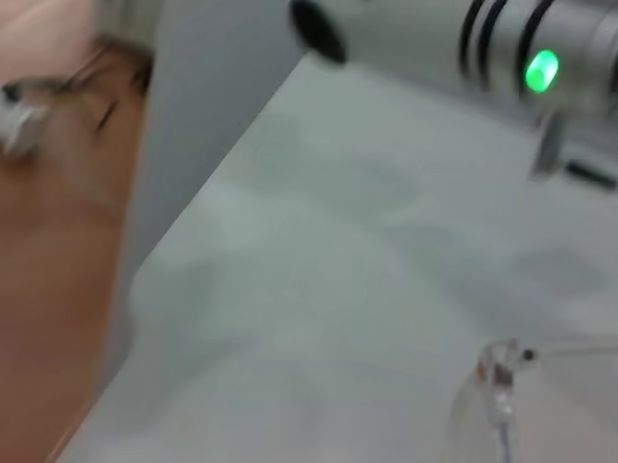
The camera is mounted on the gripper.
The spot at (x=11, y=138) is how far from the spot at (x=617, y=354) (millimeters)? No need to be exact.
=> Approximately 1538 mm
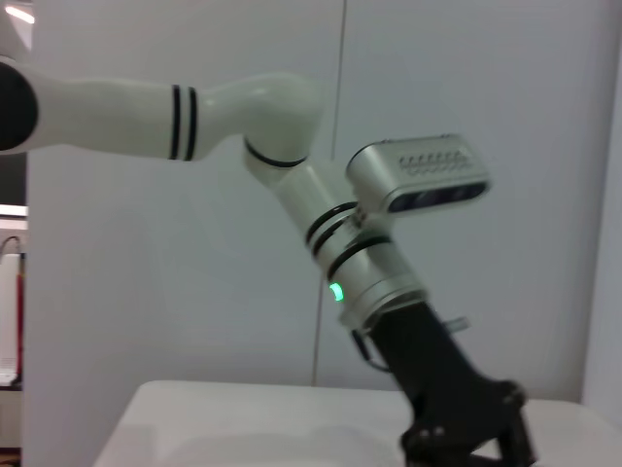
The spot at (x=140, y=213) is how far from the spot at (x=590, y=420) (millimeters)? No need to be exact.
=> Approximately 621 mm
